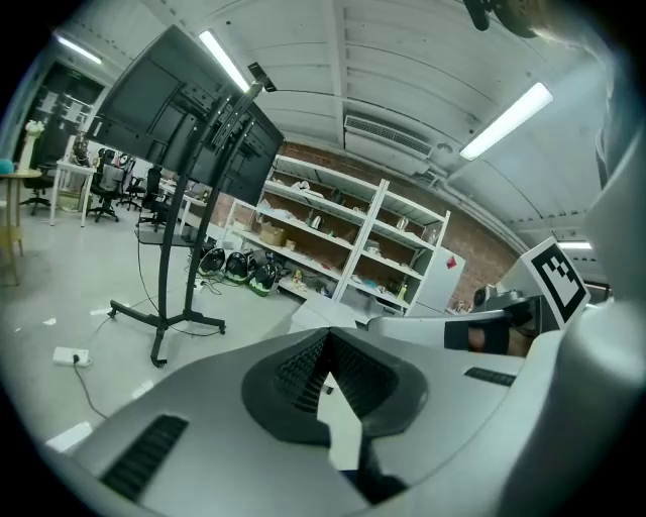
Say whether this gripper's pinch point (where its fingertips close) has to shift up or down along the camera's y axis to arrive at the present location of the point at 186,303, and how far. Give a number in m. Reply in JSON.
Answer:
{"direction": "down", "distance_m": 0.275}

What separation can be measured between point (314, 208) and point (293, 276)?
4.020ft

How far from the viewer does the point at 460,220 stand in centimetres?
230.6

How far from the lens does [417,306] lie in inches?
75.20

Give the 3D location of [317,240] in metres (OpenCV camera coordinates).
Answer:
(-0.141, -0.262, 2.652)

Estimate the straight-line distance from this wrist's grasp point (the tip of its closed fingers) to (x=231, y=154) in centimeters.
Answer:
105.2

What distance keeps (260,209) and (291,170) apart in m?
0.970

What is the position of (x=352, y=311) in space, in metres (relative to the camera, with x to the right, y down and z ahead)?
(0.389, 0.799, 2.099)

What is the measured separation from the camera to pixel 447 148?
126.6 centimetres

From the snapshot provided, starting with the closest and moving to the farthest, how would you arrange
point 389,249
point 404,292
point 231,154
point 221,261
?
1. point 231,154
2. point 221,261
3. point 404,292
4. point 389,249

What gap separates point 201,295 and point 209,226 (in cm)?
240.4

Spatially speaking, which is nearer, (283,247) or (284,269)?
(283,247)

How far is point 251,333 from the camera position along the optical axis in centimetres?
115.8

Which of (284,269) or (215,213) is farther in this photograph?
(215,213)

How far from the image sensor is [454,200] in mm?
2111

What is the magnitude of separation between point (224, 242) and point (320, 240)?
174.1 cm

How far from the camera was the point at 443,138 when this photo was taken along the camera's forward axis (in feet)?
4.845

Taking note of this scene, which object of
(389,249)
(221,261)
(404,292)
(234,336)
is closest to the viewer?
(234,336)

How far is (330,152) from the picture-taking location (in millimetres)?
2557

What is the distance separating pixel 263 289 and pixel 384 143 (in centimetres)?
262.8

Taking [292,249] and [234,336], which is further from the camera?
[292,249]

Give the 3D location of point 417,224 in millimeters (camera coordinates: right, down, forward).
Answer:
(1598, -543, 2411)

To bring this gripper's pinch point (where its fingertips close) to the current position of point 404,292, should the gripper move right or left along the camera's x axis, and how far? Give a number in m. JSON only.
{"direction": "right", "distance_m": 1.065}

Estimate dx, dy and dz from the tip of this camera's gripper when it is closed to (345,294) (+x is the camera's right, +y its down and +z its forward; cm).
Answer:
(33.6, 60.6, 244.2)

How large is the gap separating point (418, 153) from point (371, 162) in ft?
2.698

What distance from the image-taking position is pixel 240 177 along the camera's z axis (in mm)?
949

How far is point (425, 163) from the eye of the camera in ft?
6.009
